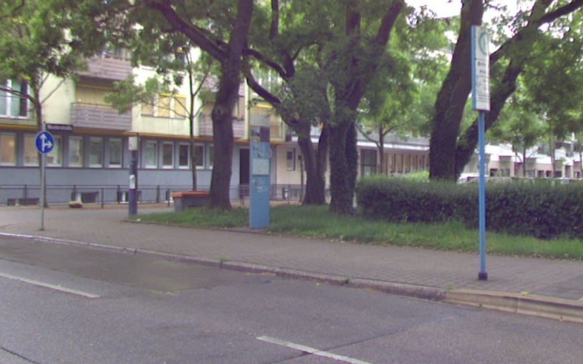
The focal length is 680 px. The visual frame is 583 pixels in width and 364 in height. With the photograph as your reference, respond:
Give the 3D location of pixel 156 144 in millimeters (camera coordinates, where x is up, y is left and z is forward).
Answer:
(2403, 8603, 43846)

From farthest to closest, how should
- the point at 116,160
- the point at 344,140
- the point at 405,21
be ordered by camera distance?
the point at 116,160
the point at 405,21
the point at 344,140

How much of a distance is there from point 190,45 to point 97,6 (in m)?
3.62

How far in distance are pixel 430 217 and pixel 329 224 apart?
2.42 metres

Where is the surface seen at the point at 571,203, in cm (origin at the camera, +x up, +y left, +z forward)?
(-42, -579, 1369)

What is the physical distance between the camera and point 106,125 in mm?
39102

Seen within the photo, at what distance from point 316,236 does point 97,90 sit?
28136 millimetres

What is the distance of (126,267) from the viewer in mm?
11668

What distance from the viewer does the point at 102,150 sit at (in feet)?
135

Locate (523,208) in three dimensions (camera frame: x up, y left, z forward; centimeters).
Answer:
(-55, -498, 1430)

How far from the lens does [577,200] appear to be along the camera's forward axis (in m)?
13.7

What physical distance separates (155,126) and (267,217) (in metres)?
26.7

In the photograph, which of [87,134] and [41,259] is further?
[87,134]

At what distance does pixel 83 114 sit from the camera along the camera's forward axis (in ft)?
125

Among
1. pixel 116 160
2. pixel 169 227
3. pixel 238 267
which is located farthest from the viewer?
pixel 116 160

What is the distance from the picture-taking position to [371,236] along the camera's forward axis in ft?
45.8

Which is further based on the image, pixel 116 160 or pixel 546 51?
pixel 116 160

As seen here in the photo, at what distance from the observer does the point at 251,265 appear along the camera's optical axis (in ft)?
38.1

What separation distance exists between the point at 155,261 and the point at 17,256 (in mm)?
2718

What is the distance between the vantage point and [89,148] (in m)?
40.2

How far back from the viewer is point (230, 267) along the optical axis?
11611mm

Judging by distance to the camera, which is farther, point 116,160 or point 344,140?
point 116,160

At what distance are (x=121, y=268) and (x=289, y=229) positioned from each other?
16.8ft
